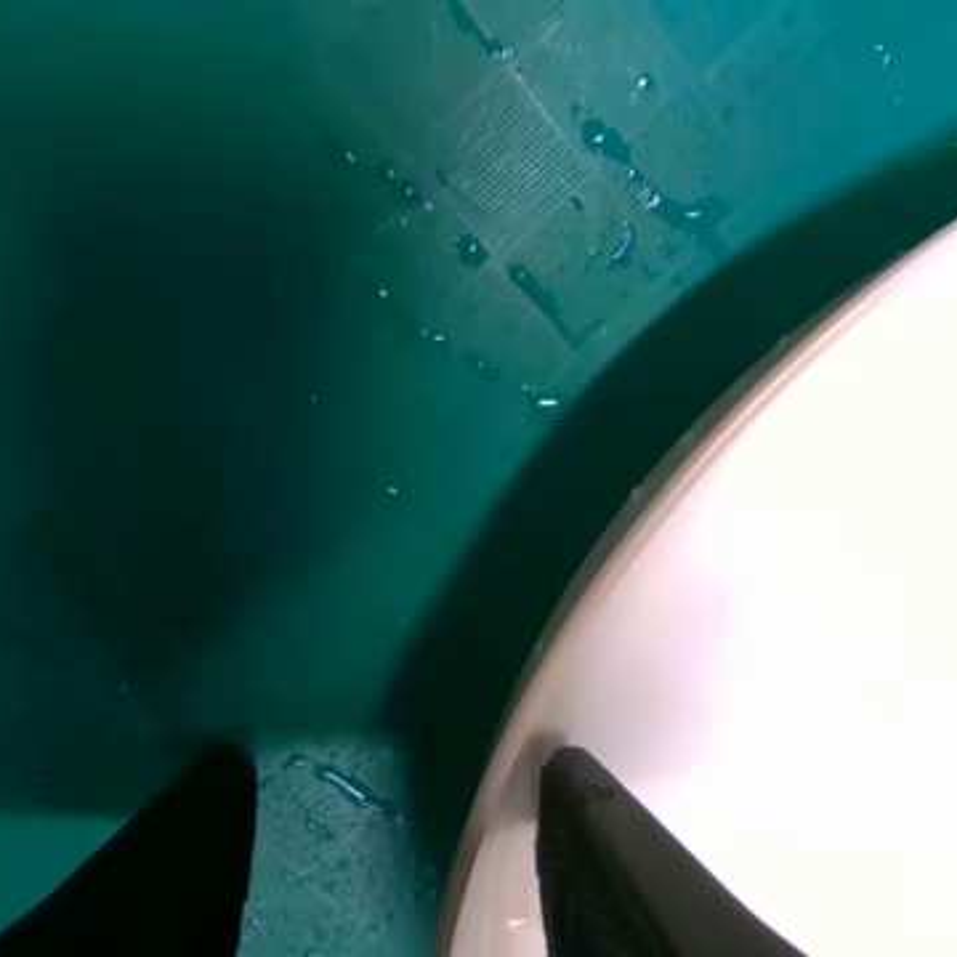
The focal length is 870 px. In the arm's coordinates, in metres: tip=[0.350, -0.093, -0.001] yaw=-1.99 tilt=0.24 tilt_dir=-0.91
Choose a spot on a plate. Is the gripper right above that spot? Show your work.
Plate: pixel (926, 586)
Spot straight below the gripper: (385, 766)
Offset right in the image ~ 0.060 m
Offset up in the image ~ 0.021 m
Image right, in the arm's axes = (cos(yaw), sin(yaw)) = (cos(-1.99), sin(-1.99)) = (-0.407, -0.913)
Image up, in the arm's axes = (-sin(yaw), cos(yaw)) = (0.913, -0.407)
Move = offset right * image right + offset up * image up = 0.060 * (-0.407, -0.913) + 0.021 * (0.913, -0.407) = (-0.005, -0.063) m
New position = tip + move = (0.350, -0.093) + (-0.005, -0.063) = (0.345, -0.156) m
Distance to move = sqrt((-0.005)**2 + (-0.063)**2) = 0.063 m
Lined up (within 0.02 m)? 0.063 >= 0.02, so no
